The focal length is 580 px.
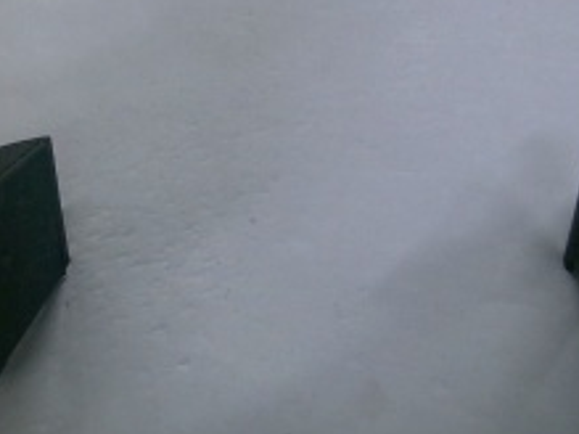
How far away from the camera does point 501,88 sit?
11.6 centimetres

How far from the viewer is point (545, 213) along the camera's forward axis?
106mm

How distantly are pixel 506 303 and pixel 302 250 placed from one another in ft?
0.118

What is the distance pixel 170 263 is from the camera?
0.329 feet

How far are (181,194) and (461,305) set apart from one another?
53mm

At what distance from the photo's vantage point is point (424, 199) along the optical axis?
106 millimetres

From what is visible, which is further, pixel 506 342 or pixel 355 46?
pixel 355 46

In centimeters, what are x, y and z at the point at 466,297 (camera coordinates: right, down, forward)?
(3.0, 1.4, 10.0)

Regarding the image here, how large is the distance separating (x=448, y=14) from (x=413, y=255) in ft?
0.183

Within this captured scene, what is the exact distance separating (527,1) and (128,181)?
3.70 inches

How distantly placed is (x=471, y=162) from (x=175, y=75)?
61 mm

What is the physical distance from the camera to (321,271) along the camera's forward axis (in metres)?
0.101

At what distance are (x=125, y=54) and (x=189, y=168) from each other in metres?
0.030

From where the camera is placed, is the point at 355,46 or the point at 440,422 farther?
the point at 355,46

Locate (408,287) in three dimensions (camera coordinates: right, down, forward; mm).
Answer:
(20, 12, 100)

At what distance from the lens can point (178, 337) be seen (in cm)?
9.6

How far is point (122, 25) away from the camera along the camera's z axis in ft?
0.386

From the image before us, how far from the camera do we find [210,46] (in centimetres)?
11.7

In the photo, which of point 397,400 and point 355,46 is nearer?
point 397,400

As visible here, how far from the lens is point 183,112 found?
0.364ft

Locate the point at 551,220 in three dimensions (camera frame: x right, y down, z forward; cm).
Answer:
(4.8, 0.1, 10.6)
